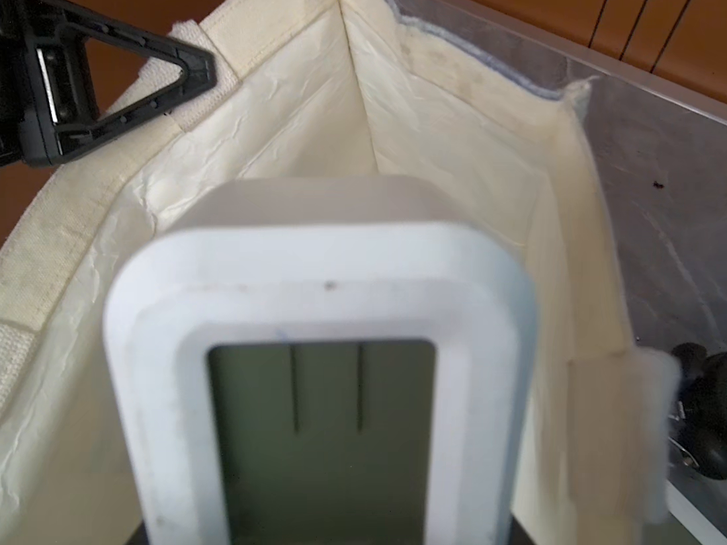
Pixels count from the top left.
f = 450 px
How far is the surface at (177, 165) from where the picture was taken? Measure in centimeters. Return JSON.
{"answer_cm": 22.1}
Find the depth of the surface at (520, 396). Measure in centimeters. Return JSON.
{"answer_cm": 6.4}
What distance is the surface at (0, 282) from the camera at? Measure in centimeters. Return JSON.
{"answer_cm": 18.3}
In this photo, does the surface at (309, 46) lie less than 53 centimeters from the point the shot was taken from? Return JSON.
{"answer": true}
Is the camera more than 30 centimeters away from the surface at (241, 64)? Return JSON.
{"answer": false}
